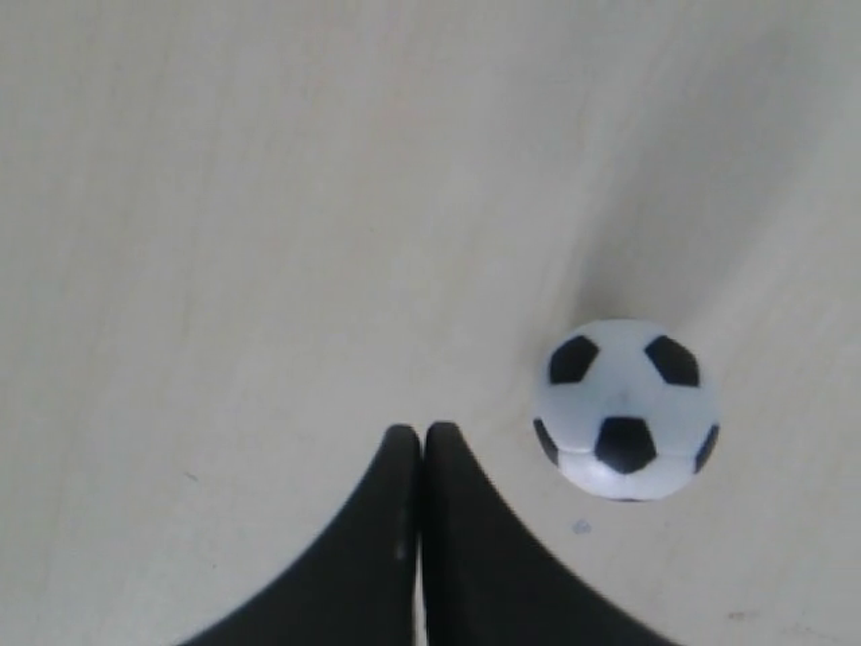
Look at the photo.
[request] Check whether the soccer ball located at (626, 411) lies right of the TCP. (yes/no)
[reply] Yes
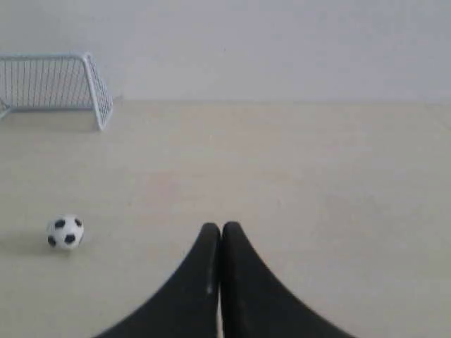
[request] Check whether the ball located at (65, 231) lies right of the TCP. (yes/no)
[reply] No
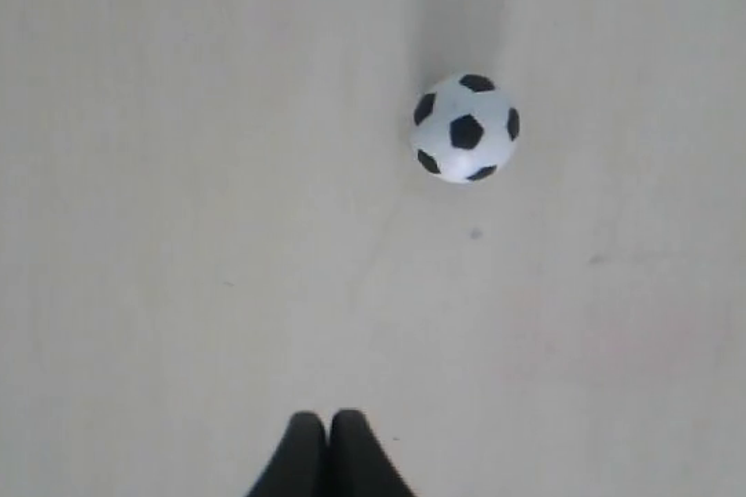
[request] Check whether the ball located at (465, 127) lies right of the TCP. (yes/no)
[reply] Yes
